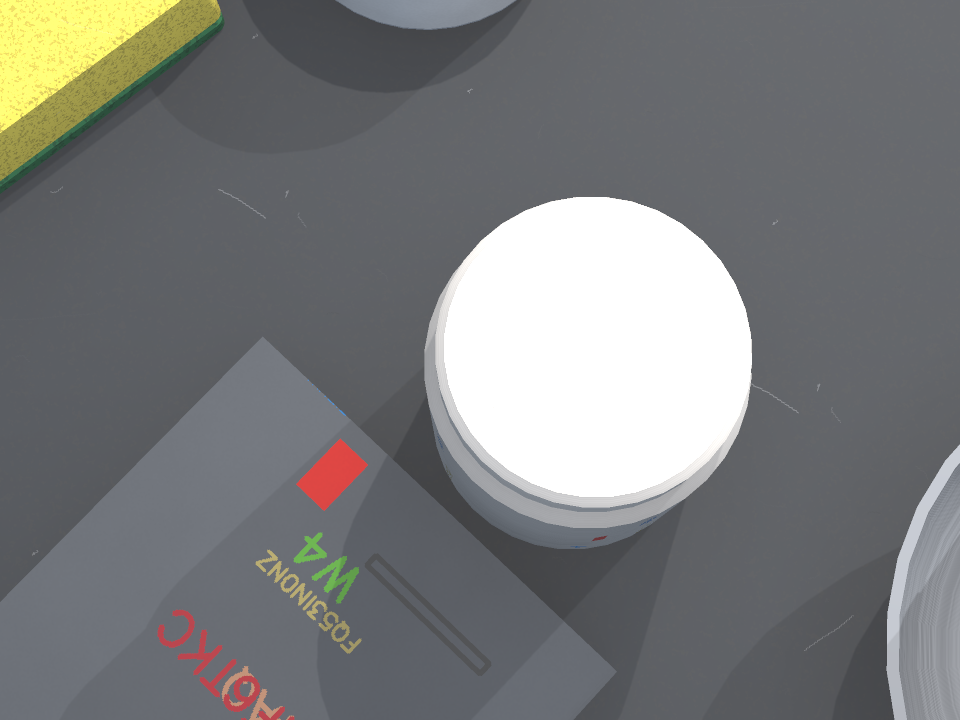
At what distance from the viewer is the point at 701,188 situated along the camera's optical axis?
442mm

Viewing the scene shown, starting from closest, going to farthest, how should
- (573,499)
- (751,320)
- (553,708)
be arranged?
(573,499) → (553,708) → (751,320)

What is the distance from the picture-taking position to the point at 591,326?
1.105 ft

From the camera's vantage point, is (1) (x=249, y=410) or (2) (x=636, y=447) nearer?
(2) (x=636, y=447)

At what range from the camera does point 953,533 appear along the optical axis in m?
0.403

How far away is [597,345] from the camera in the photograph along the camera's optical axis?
0.336 metres

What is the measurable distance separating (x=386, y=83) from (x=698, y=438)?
167 millimetres

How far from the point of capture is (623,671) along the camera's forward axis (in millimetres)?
417

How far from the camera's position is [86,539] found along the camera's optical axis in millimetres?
405

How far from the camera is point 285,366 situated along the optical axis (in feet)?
1.359

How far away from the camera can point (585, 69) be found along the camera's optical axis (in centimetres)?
44.9

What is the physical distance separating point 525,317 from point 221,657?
131 millimetres

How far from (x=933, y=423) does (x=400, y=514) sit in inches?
5.89

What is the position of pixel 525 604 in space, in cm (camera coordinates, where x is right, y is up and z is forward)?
(1.2, -6.3, 40.3)

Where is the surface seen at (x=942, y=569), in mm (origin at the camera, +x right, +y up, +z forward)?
(120, -54, 403)

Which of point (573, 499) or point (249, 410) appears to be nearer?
point (573, 499)

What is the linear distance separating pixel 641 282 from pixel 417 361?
0.109m

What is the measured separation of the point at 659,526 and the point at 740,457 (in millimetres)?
30

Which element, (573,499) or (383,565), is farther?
(383,565)

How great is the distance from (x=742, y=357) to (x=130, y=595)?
173 mm

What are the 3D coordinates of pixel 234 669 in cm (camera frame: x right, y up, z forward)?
(-6.3, -8.0, 39.9)

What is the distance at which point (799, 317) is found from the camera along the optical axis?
0.435 metres

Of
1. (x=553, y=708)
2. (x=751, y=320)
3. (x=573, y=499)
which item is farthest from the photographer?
(x=751, y=320)
